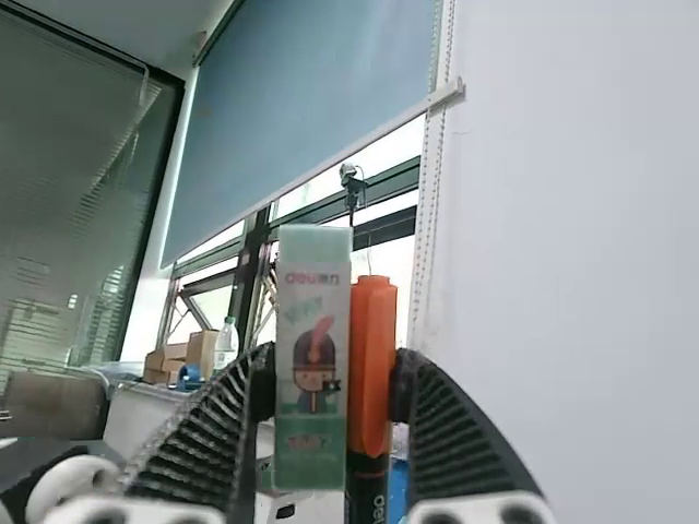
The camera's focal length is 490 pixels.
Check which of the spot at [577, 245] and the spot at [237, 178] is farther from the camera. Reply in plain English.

The spot at [237, 178] is more distant.

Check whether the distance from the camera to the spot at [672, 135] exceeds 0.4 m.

Yes

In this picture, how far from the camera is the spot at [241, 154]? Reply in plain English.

Roughly 1.81 m from the viewpoint.

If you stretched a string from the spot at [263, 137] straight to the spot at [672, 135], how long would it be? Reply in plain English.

The distance is about 1.34 m.

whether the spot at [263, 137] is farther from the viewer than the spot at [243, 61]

No

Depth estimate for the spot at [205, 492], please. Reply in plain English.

About 0.08 m from the camera.

